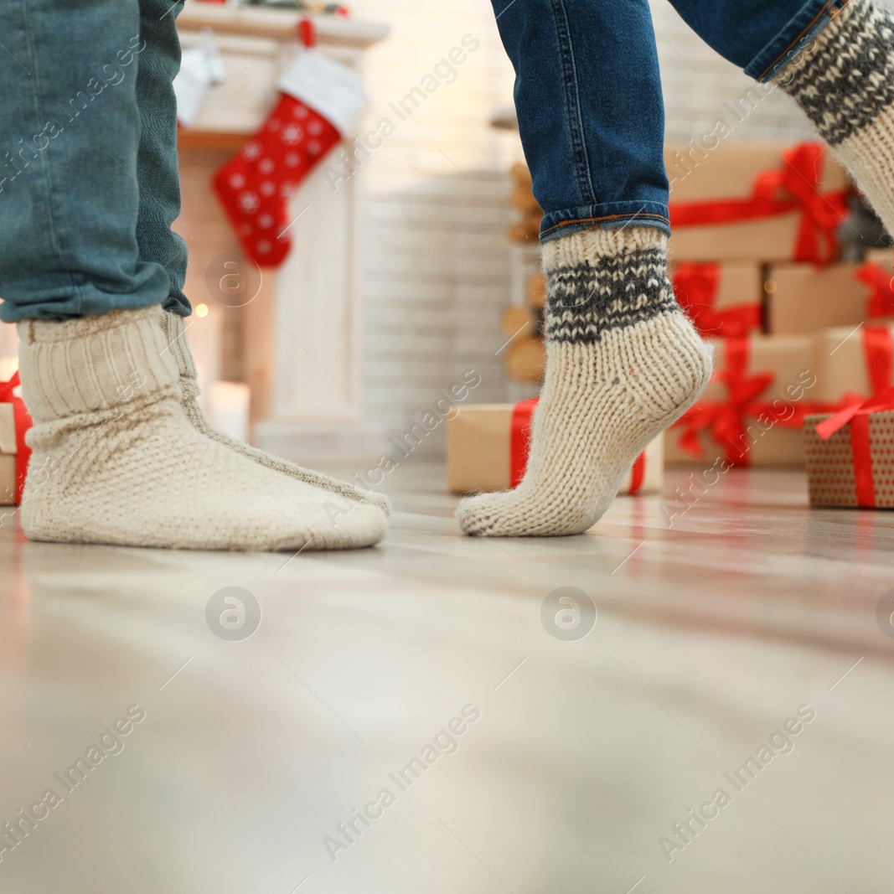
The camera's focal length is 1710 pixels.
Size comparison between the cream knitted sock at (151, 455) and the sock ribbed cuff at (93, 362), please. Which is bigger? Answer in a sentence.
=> Measured along its longest side, the larger of the cream knitted sock at (151, 455) and the sock ribbed cuff at (93, 362) is the cream knitted sock.
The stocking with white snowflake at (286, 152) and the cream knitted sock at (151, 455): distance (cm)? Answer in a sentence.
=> The segment joining the stocking with white snowflake at (286, 152) and the cream knitted sock at (151, 455) has a length of 178 cm.
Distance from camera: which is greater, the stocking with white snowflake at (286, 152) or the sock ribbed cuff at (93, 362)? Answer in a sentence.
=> Of the stocking with white snowflake at (286, 152) and the sock ribbed cuff at (93, 362), the more distant from the viewpoint is the stocking with white snowflake.
